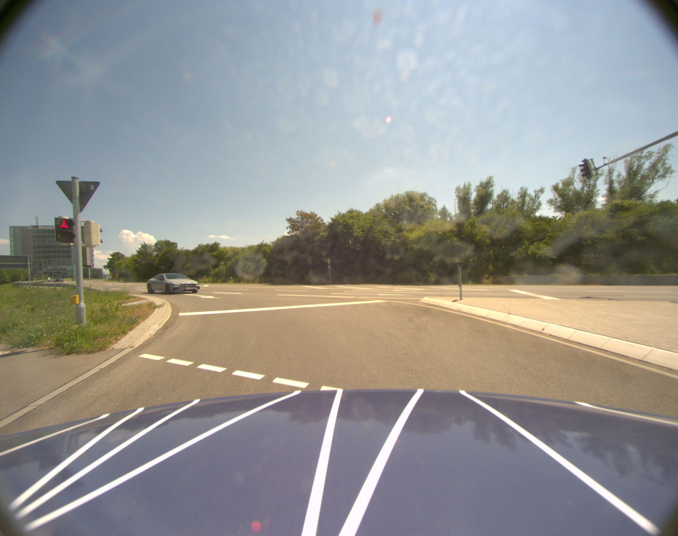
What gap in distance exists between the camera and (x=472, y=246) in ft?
92.0

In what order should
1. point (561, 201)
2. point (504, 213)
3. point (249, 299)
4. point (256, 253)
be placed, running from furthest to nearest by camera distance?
point (256, 253), point (561, 201), point (504, 213), point (249, 299)

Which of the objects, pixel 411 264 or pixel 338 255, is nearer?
pixel 411 264

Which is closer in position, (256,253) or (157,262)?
(256,253)

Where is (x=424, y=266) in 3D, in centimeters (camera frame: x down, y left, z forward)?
(-52, -988, 2800)

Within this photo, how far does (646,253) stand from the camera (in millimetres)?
21076

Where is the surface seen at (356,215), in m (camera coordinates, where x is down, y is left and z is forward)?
(-7.66, -2.29, 33.25)

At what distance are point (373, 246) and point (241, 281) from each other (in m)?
23.5

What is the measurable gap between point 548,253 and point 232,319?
28.7 meters

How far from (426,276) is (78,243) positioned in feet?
87.7

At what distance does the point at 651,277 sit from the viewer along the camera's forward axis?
754 inches

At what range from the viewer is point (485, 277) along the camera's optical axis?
82.2 feet

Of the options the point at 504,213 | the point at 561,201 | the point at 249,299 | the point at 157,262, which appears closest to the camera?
the point at 249,299

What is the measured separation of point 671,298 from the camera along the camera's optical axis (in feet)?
35.0

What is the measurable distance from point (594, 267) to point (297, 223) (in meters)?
32.4

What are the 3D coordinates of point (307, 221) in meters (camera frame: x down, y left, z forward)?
(-6.72, 4.49, 32.84)

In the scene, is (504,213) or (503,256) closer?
(503,256)

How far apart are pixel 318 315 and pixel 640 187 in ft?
128

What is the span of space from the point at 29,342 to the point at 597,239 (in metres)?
35.6

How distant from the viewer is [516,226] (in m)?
25.8

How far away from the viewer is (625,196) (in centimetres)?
2743

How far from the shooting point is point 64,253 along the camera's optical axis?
5.24 metres

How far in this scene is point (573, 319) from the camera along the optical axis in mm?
5989
